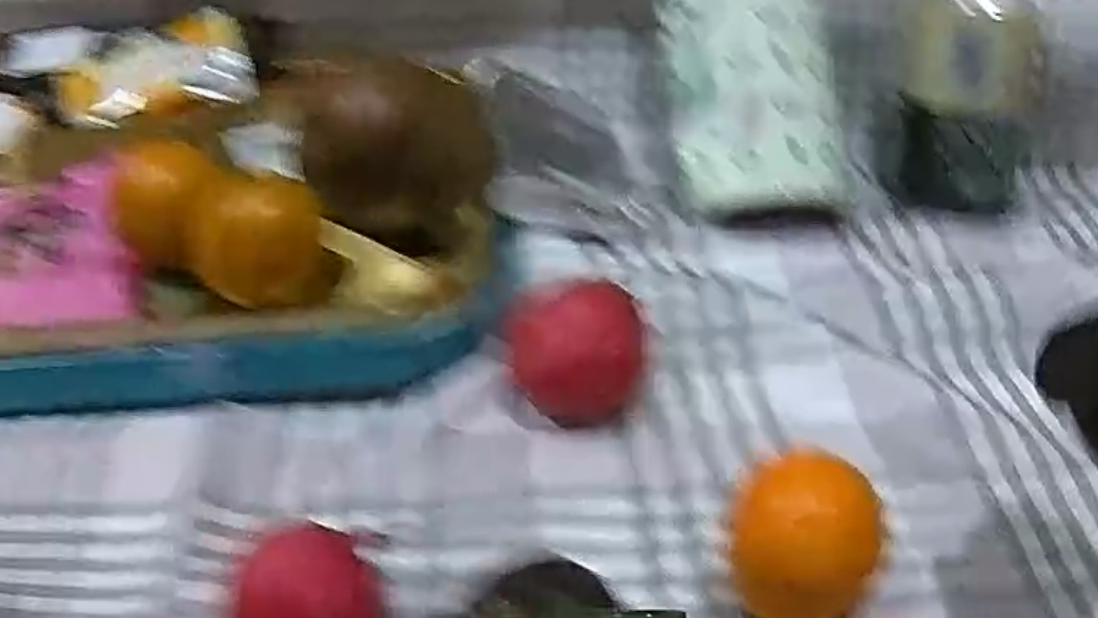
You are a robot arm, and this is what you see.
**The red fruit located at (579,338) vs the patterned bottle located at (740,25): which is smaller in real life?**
the red fruit

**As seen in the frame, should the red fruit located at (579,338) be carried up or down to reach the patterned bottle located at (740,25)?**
up

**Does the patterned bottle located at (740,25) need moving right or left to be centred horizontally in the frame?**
left

